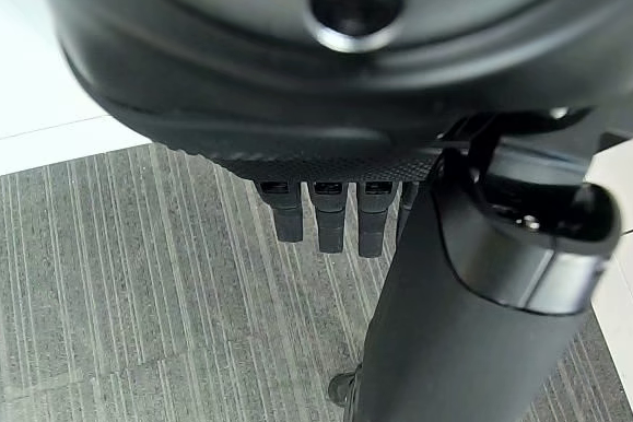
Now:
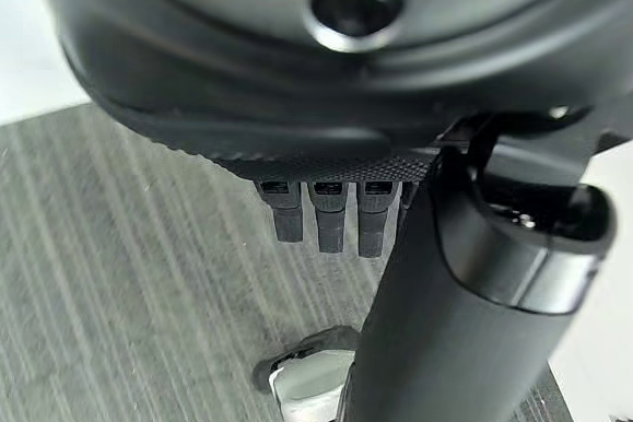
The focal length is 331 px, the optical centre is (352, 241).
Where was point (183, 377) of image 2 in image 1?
[267, 378]
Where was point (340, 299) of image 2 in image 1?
hidden
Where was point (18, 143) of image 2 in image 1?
[157, 157]
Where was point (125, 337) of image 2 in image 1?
[224, 334]
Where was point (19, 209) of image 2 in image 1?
[152, 212]
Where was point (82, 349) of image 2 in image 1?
[188, 339]
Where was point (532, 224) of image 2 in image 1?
on the gripper
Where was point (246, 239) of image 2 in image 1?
[335, 259]
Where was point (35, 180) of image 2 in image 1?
[168, 189]
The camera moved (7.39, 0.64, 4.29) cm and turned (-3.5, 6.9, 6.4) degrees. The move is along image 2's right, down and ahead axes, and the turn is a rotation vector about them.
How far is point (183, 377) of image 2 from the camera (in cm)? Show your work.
In image 1: (267, 378)
Lens distortion: small
Without the rotation = (267, 378) rotated by (3.5, -6.9, -6.4) degrees = (241, 370)
Parallax in x = 241 - 183 = 58 px
Pixels from centre = 241 - 352 = -111 px
Depth = (focal length * move right - pixels from centre * move ahead) / parallax = (331 * 7.39 - (-111) * 4.29) / 58 = (2446.09 - (-476.19)) / 58 = 2922.28 / 58 = 50.4 cm
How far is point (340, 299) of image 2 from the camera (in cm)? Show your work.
In image 1: hidden, so can't triangulate
Depth by eye ≈ 55.8 cm
